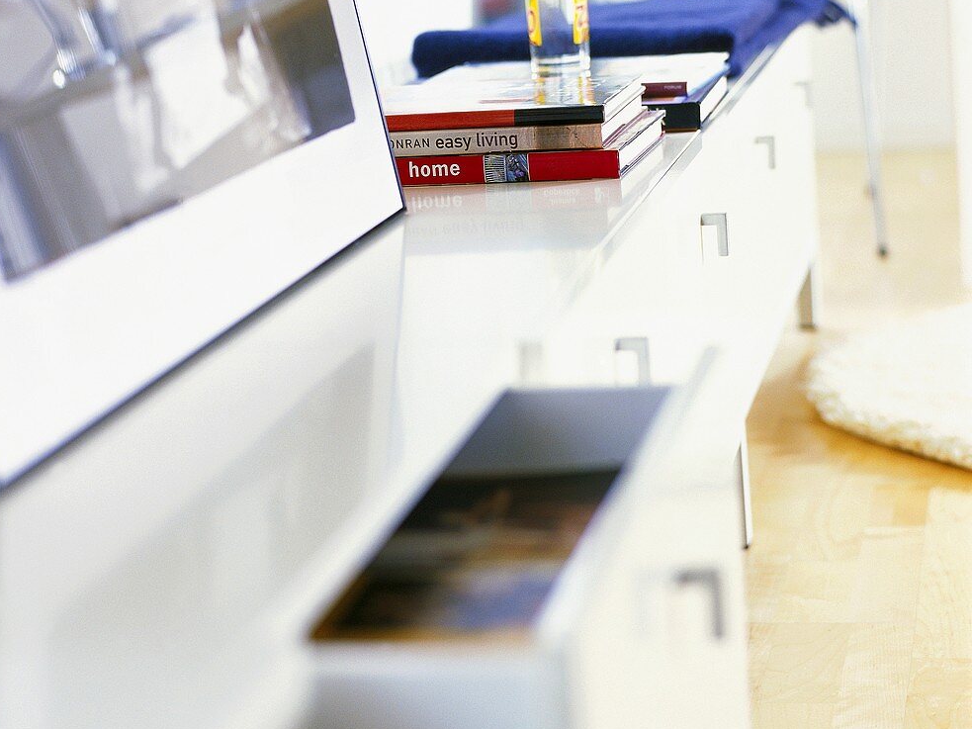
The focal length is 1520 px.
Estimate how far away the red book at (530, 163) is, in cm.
129.1
